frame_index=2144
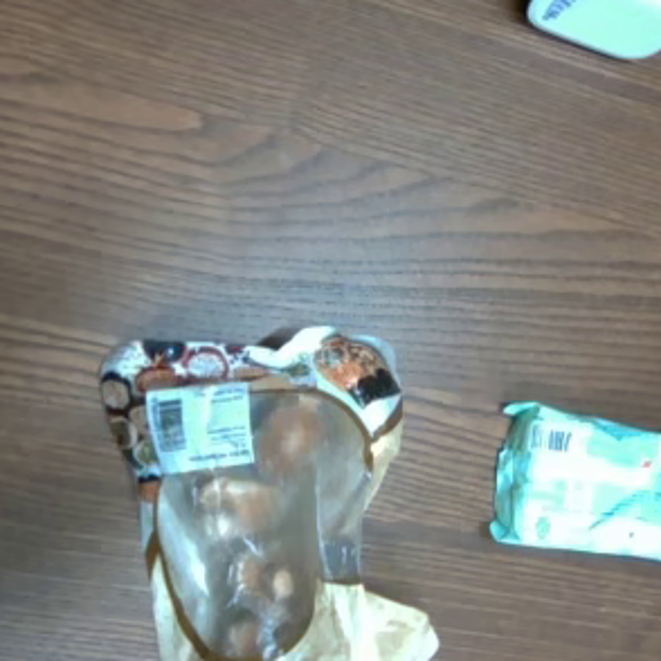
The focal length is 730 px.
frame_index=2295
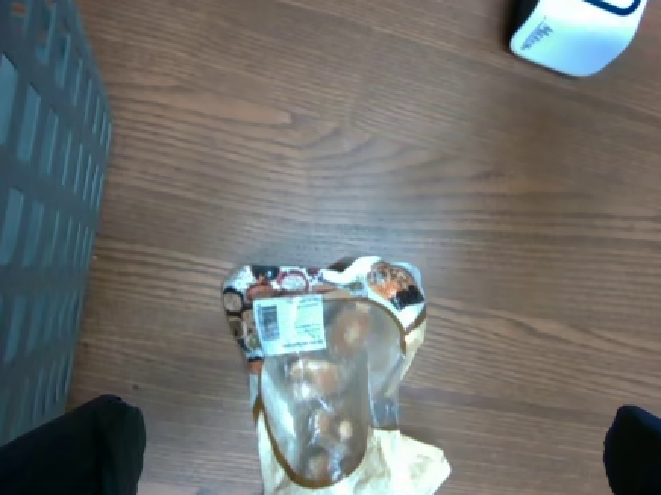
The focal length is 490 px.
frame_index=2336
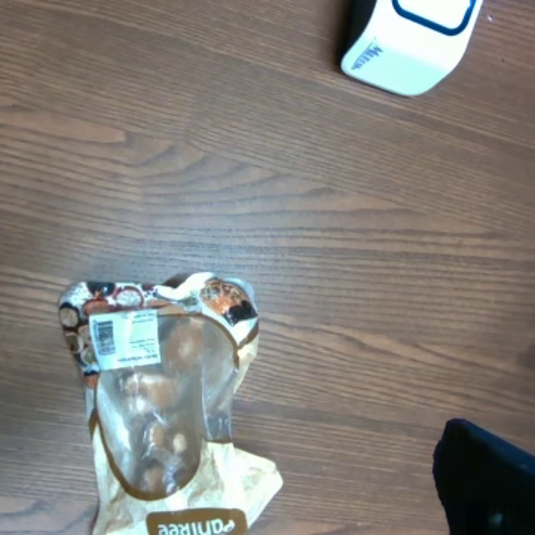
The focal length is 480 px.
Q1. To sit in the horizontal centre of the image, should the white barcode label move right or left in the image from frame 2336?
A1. Right

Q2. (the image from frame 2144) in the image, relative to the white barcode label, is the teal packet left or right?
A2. Right

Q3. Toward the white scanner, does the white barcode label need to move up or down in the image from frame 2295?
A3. Up

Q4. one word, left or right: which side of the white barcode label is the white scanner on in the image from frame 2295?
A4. Right

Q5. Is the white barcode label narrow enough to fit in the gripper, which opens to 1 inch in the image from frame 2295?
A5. No

